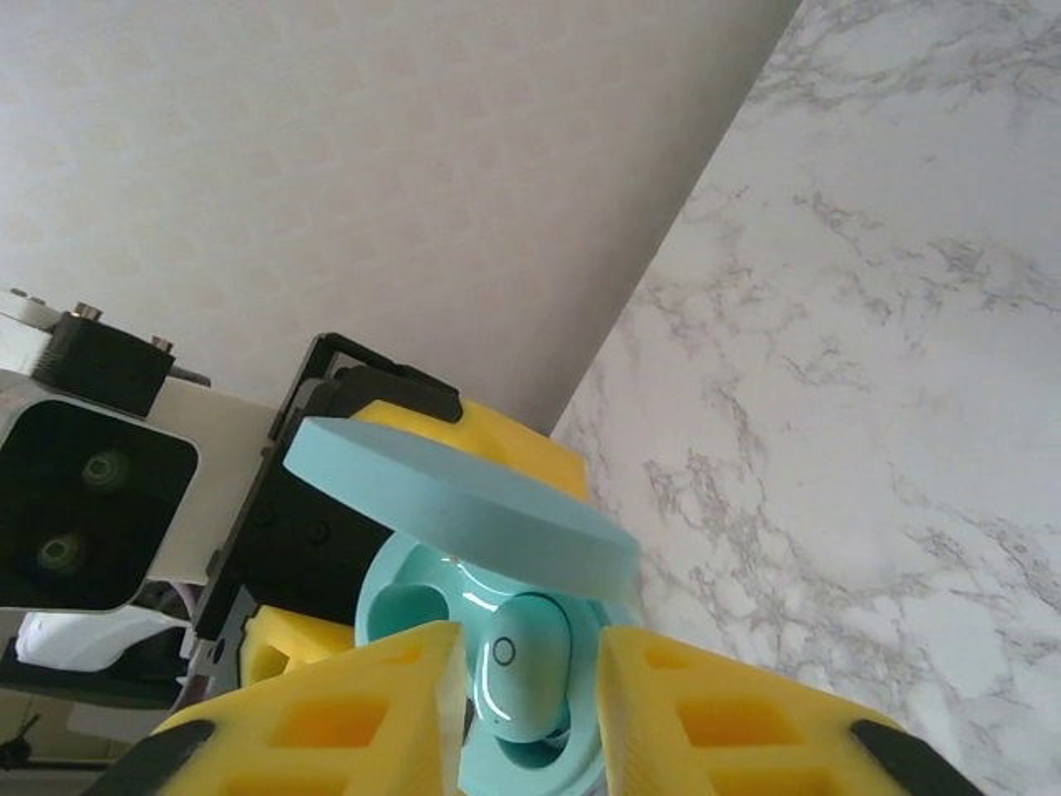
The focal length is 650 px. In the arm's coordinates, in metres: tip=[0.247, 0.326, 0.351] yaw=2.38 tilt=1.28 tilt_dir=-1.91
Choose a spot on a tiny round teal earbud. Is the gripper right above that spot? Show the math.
Tiny round teal earbud: pixel (524, 654)
Where the gripper would land: (548, 645)
Offset right in the picture: about -0.004 m
Offset up in the picture: about 0.000 m
Picture right, in the arm's axes = (cos(yaw), sin(yaw)) = (cos(2.38), sin(2.38)) = (-0.724, 0.690)
Picture up, in the arm's axes = (-sin(yaw), cos(yaw)) = (-0.690, -0.724)
Move = offset right * picture right + offset up * picture up = -0.004 * (-0.724, 0.690) + 0.000 * (-0.690, -0.724) = (0.003, -0.003) m
Goal = tip + move = (0.247, 0.326) + (0.003, -0.003) = (0.250, 0.323) m
Distance to move = sqrt(0.003^2 + (-0.003)^2) = 0.004 m
Lined up (within 0.02 m)? 0.004 < 0.02, so yes
